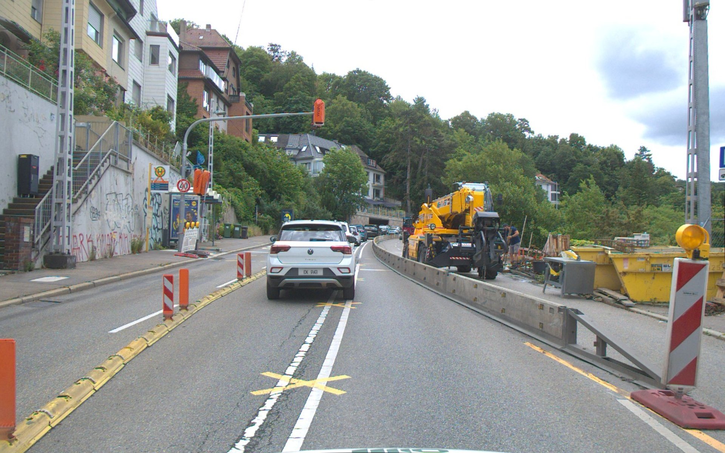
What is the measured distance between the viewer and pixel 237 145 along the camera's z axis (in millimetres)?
63063

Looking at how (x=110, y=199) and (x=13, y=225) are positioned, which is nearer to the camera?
(x=13, y=225)

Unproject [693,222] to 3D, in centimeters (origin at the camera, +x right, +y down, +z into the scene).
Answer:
(856, 0, 1603)

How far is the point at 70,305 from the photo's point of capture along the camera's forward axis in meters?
11.1

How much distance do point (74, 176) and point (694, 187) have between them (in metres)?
17.1

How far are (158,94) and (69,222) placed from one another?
34617 mm

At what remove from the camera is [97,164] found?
20.9 meters

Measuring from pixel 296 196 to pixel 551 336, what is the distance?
201ft

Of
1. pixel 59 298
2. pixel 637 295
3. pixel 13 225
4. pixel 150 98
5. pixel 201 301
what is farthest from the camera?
pixel 150 98

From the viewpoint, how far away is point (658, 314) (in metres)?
11.5

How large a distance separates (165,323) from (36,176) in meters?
12.6

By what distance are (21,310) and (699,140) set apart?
1613 cm

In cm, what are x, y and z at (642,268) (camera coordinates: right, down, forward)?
(589, 93, 1311)

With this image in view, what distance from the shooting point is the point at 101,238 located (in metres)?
20.7

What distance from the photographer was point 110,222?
21.6 metres

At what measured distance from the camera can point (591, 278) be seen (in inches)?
564

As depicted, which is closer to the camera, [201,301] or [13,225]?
[201,301]

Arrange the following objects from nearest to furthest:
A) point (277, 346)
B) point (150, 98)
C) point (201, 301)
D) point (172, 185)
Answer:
point (277, 346)
point (201, 301)
point (172, 185)
point (150, 98)

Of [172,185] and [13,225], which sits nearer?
[13,225]

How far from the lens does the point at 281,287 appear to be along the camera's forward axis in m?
11.3

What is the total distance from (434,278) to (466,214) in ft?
15.4

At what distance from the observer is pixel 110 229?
21527 millimetres

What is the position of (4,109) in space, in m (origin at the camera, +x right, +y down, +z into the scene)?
(-10.67, -3.17, 17.88)
